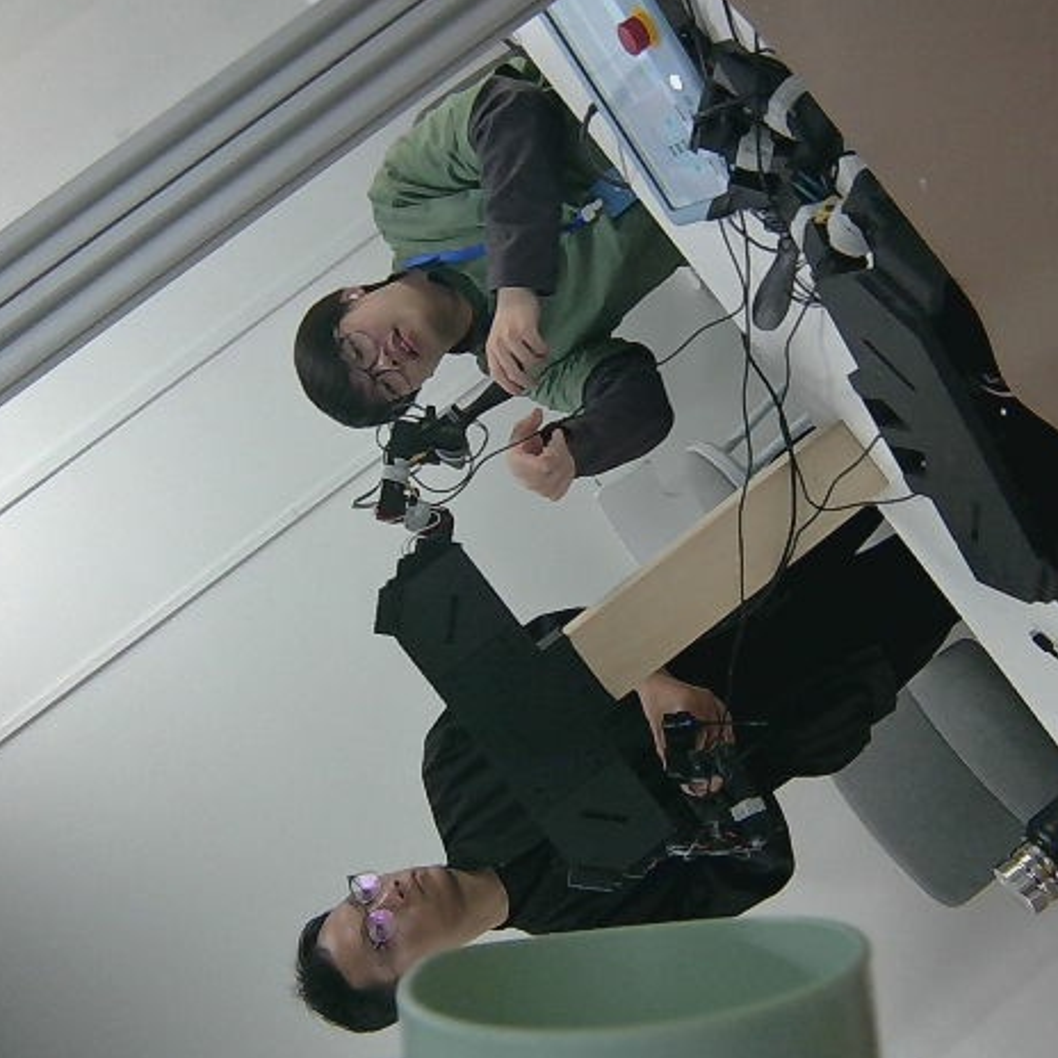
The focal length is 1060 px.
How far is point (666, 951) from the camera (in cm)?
19.7
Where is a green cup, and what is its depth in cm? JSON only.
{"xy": [662, 1024], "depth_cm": 12.9}
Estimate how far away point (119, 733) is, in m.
2.462
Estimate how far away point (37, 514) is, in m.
2.455
